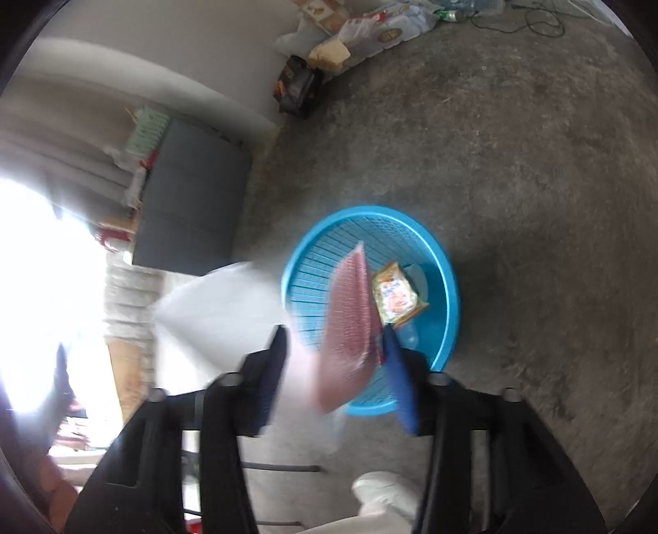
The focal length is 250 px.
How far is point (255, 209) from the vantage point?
2.873ft

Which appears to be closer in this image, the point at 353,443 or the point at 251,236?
the point at 353,443

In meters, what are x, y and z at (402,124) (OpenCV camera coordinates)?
(0.165, -0.361, 0.540)

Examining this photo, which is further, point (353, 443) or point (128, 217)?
point (128, 217)

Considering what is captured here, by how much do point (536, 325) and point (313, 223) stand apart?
573 mm

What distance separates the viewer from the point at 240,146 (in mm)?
930

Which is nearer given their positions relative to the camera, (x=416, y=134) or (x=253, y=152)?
(x=416, y=134)

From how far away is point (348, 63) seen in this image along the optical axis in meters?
0.653

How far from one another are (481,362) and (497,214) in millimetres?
264

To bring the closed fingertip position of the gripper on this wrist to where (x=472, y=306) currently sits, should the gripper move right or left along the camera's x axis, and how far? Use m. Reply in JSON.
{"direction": "right", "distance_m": 0.237}

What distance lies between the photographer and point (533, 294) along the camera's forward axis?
32.8cm

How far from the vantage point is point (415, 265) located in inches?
15.90

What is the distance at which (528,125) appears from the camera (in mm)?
341

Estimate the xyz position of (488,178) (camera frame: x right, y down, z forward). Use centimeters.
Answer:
(29.1, -17.5, 39.9)

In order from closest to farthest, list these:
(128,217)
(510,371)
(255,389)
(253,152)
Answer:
(255,389) → (510,371) → (128,217) → (253,152)

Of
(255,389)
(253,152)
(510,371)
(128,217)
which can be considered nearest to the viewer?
(255,389)

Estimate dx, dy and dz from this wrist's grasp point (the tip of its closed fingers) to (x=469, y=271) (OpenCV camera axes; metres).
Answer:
(0.236, -0.034, 0.279)

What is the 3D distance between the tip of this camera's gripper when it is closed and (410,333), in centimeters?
31.2

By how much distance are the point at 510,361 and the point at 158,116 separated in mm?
1252

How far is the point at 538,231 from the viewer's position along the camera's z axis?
330 millimetres

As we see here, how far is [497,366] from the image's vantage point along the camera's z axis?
13.65 inches

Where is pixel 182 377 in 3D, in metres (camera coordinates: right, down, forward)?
(-0.898, 0.630, 1.185)

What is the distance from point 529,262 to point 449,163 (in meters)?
0.256

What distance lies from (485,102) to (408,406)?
0.624 m

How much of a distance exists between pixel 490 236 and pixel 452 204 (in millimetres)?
100

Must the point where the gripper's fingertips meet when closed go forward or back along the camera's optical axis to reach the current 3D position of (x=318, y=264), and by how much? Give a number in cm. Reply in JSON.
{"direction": "forward", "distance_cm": 25.9}

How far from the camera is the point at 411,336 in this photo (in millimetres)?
403
